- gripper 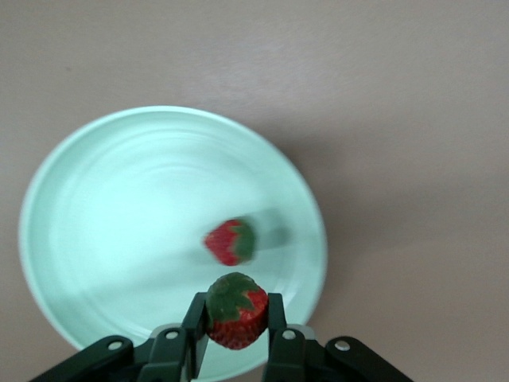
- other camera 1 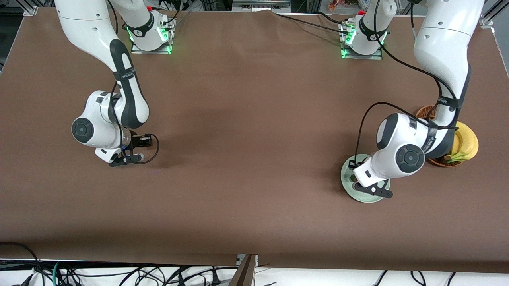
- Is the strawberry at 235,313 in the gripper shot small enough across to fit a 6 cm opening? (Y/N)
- Y.
